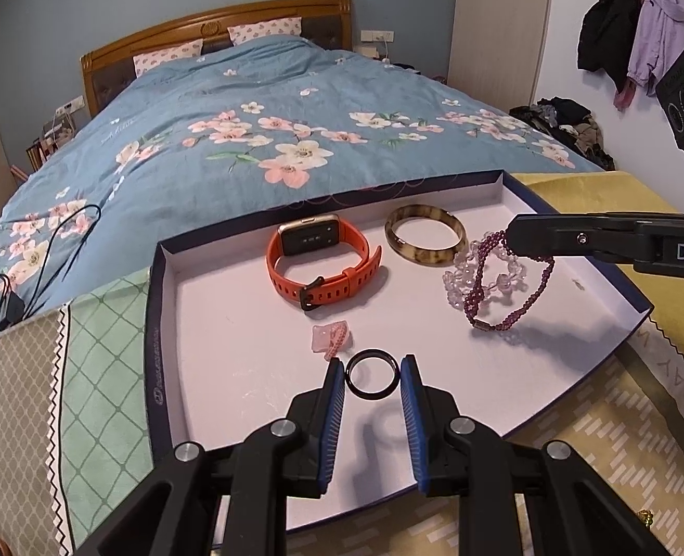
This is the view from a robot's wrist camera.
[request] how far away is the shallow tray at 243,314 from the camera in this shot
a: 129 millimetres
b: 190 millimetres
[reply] b
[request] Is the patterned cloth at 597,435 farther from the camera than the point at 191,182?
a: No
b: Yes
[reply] a
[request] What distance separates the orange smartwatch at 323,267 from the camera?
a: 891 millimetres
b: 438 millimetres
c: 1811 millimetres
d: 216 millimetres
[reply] d
